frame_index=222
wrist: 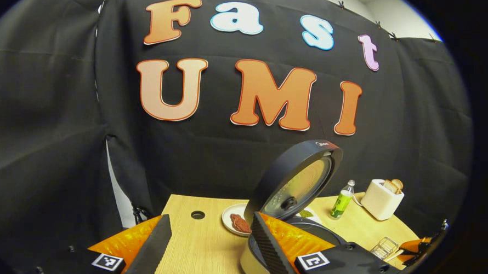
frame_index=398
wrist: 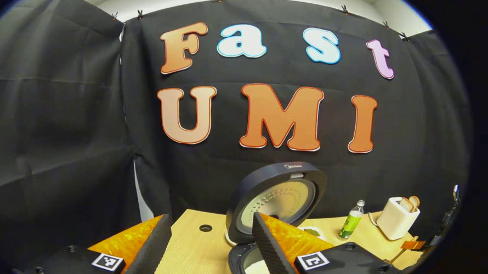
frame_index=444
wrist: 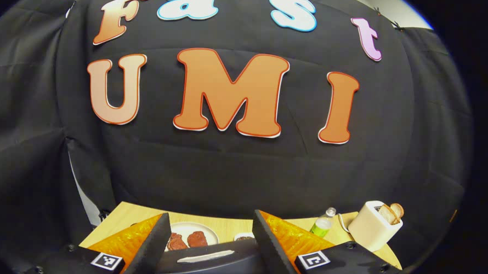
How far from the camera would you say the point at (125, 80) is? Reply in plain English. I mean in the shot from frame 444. The point at (125, 80) has a depth from the camera of 503mm.
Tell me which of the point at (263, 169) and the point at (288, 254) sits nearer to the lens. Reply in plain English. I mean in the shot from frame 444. Looking at the point at (263, 169) and the point at (288, 254), the camera sits closer to the point at (288, 254).
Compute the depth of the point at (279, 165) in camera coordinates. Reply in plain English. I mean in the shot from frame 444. The distance from the camera to the point at (279, 165) is 638mm.
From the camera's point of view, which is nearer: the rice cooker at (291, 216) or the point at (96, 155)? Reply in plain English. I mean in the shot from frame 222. The nearer to the camera, of the rice cooker at (291, 216) and the point at (96, 155), is the rice cooker at (291, 216).
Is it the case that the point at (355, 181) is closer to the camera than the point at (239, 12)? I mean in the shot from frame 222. No.
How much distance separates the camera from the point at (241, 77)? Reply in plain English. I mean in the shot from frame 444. Seen from the camera, the point at (241, 77) lies at a depth of 533mm.
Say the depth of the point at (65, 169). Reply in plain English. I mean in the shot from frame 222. Looking through the camera, the point at (65, 169) is about 387mm away.
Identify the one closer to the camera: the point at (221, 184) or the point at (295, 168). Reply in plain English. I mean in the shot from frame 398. Between the point at (221, 184) and the point at (295, 168), the one more in the foreground is the point at (295, 168).
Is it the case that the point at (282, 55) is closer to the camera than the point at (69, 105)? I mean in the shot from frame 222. No.
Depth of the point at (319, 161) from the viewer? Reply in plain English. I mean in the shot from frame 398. The estimated depth of the point at (319, 161) from the camera is 766mm.
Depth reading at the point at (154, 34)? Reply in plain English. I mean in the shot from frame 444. The point at (154, 34) is at a depth of 466mm.
